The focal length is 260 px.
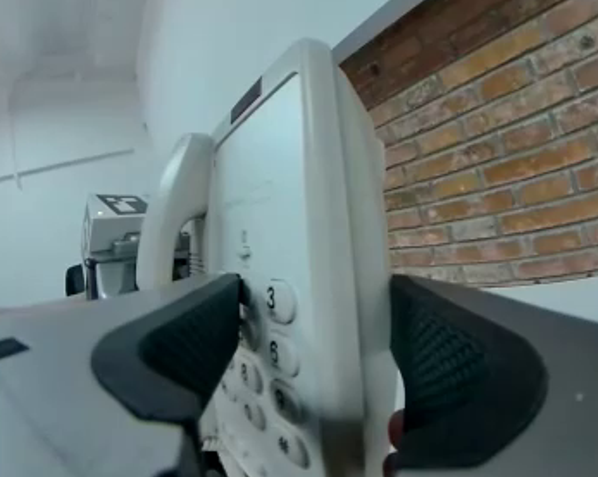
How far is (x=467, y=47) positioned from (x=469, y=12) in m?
0.075

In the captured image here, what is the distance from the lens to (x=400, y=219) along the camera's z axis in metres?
0.706

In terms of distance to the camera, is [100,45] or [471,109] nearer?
[471,109]

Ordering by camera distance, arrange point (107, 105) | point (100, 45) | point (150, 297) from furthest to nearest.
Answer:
point (107, 105) → point (100, 45) → point (150, 297)

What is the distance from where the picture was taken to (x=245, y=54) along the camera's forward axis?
0.709 m

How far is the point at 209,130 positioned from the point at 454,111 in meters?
1.064

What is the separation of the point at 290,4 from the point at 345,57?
0.209m

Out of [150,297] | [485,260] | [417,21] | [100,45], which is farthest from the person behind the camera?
[100,45]

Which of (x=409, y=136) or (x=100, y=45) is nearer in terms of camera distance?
(x=409, y=136)

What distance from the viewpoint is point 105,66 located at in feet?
6.599

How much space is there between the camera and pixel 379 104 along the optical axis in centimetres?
59.5

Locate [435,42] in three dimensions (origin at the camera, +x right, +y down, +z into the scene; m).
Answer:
(0.302, -0.410, 0.412)

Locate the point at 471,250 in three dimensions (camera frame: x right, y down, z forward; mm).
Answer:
(416, 51, 581)

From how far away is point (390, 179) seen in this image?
2.219 feet

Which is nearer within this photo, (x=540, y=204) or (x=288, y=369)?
(x=288, y=369)

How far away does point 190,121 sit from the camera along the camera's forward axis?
4.275ft

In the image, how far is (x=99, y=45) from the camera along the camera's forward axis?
168.6 cm

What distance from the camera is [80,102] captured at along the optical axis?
2.020m

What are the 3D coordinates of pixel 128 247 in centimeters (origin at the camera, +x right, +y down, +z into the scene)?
(-14.5, 1.5, 21.1)

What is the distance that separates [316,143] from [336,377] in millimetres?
73

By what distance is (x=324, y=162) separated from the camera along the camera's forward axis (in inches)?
3.08

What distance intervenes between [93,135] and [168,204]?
9.854 ft

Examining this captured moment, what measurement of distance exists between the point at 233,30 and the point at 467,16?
759mm
